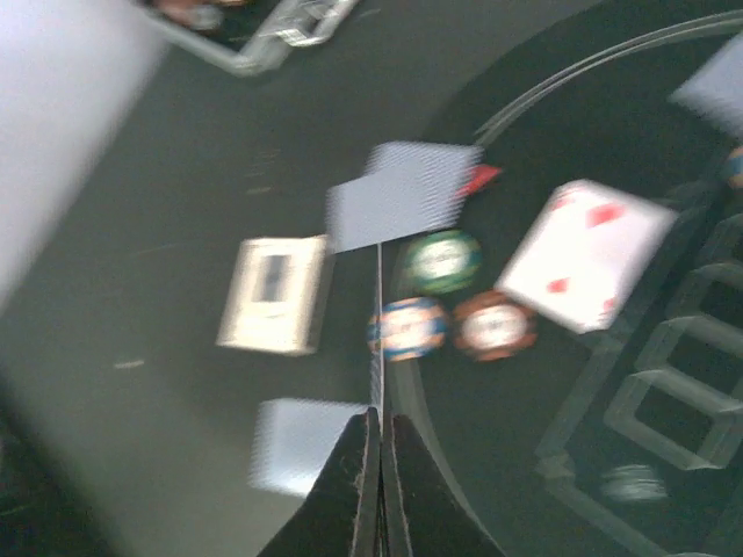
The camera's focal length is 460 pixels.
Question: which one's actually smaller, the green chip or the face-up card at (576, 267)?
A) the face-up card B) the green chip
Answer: B

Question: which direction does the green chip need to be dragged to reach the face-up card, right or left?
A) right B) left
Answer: A

